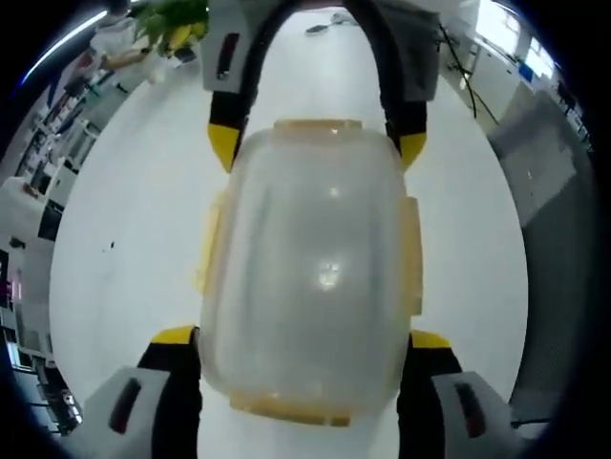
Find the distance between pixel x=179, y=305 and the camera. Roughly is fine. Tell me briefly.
Along the camera's viewing axis, pixel x=179, y=305 is 17 cm out.

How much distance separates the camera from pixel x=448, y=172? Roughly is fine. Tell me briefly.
The photo places pixel x=448, y=172 at a depth of 18 cm.

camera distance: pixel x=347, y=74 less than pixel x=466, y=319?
no

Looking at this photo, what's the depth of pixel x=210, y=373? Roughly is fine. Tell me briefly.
Pixel x=210, y=373 appears at a camera distance of 9 cm.

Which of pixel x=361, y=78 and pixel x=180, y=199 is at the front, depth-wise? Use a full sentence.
Pixel x=361, y=78 and pixel x=180, y=199 differ in depth, and the closer of them is pixel x=180, y=199.

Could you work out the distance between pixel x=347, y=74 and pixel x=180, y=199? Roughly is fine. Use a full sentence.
A string stretched from pixel x=347, y=74 to pixel x=180, y=199 would measure 33 cm.

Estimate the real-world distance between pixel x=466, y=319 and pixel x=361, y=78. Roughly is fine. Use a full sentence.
The vector from pixel x=466, y=319 to pixel x=361, y=78 has a length of 37 cm.

